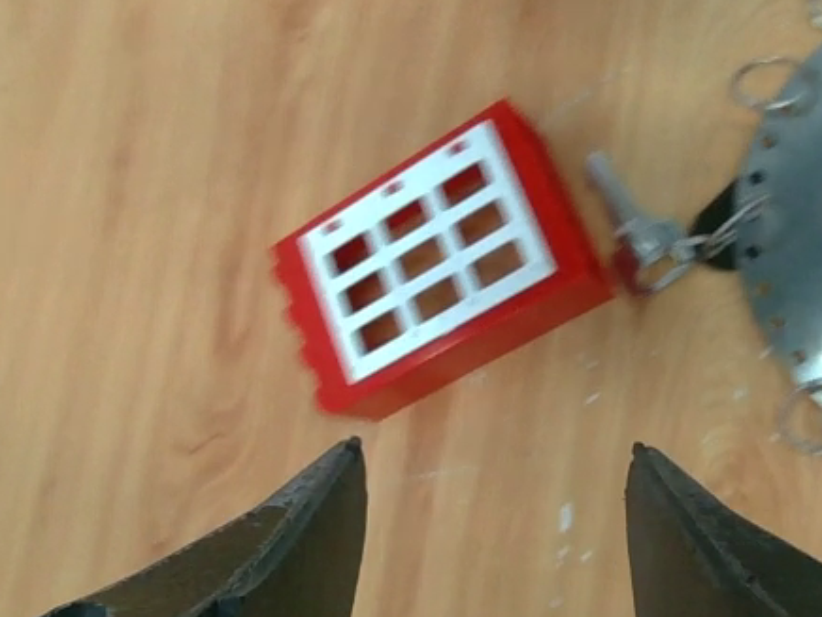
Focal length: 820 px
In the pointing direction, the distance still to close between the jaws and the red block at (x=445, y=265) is 0.099 m.
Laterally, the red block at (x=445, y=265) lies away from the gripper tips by 0.016 m to the left.
